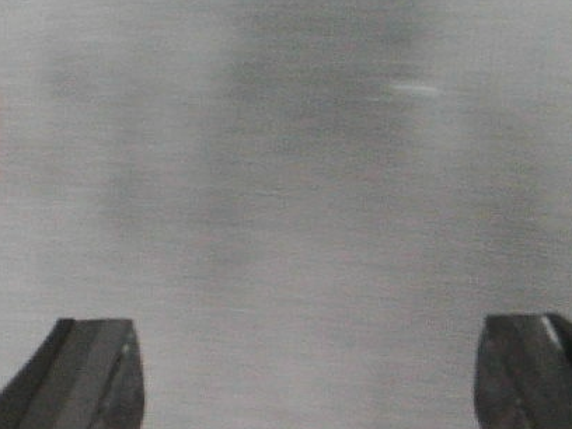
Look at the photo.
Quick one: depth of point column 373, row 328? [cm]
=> 21.2
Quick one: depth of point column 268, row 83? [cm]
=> 20.8
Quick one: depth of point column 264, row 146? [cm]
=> 21.0
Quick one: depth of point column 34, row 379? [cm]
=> 10.0
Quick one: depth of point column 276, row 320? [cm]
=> 21.4
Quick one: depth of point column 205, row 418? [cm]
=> 21.8
